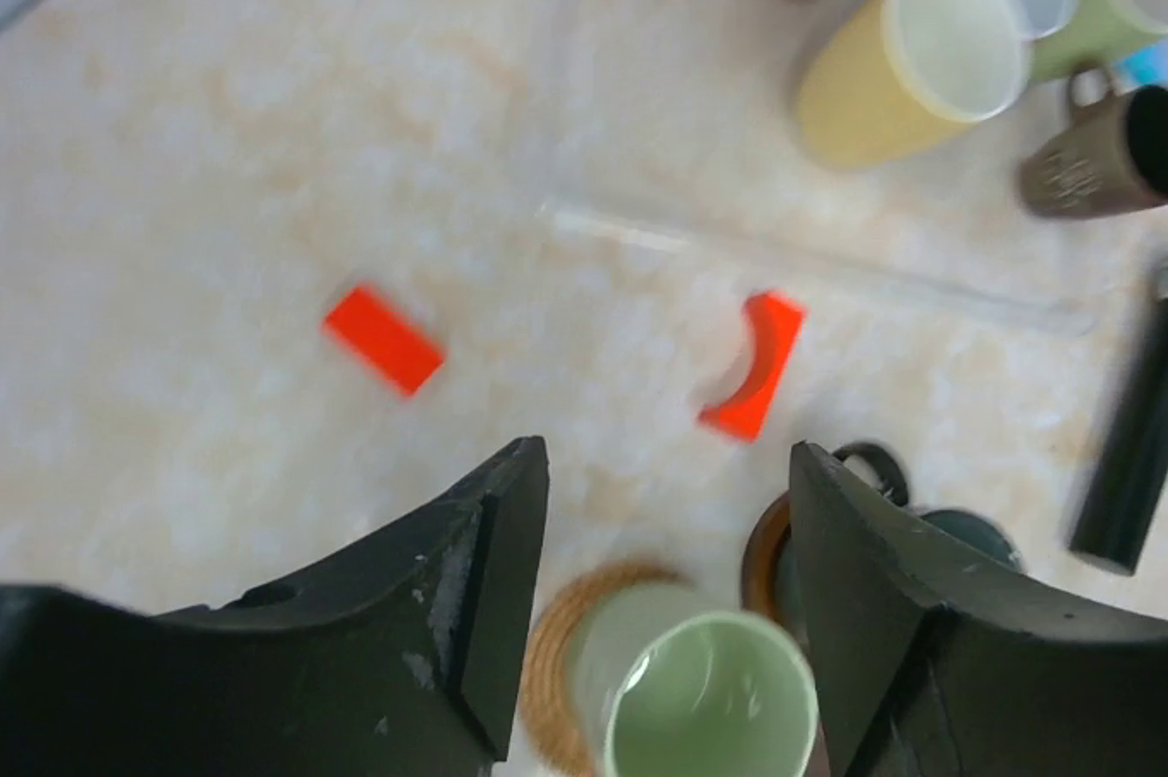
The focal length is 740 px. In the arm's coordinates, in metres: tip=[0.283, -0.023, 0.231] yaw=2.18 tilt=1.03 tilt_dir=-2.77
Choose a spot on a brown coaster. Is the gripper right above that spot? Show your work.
Brown coaster: at (547, 712)
Going straight down, the gripper lands at: (494, 457)
Error right in the picture ≈ 0.027 m
Error up in the picture ≈ -0.119 m
Picture right, in the arm's axes = (cos(yaw), sin(yaw)) = (cos(2.18), sin(2.18)) = (-0.572, 0.820)
Picture up, in the arm's axes = (-sin(yaw), cos(yaw)) = (-0.820, -0.572)
Move = error right × picture right + error up × picture up = 0.027 × (-0.572, 0.820) + (-0.119) × (-0.820, -0.572) = (0.082, 0.090) m
Target = tip + move = (0.283, -0.023) + (0.082, 0.090) = (0.365, 0.067) m
Length of the move = √(0.082² + 0.090²) = 0.122 m
Lined up (within 0.02 m)? 0.122 ≥ 0.02, so no
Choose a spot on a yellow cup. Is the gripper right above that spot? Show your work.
Yellow cup: at (884, 118)
Going straight down, the gripper lands at: (494, 457)
Error right in the picture ≈ 0.167 m
Error up in the picture ≈ 0.162 m
Picture right, in the arm's axes = (cos(yaw), sin(yaw)) = (cos(2.18), sin(2.18)) = (-0.572, 0.820)
Picture up, in the arm's axes = (-sin(yaw), cos(yaw)) = (-0.820, -0.572)
Move = error right × picture right + error up × picture up = 0.167 × (-0.572, 0.820) + 0.162 × (-0.820, -0.572) = (-0.228, 0.044) m
Target = tip + move = (0.283, -0.023) + (-0.228, 0.044) = (0.055, 0.021) m
Length of the move = √((-0.228)² + 0.044²) = 0.232 m
Lined up (within 0.02 m)? 0.232 ≥ 0.02, so no
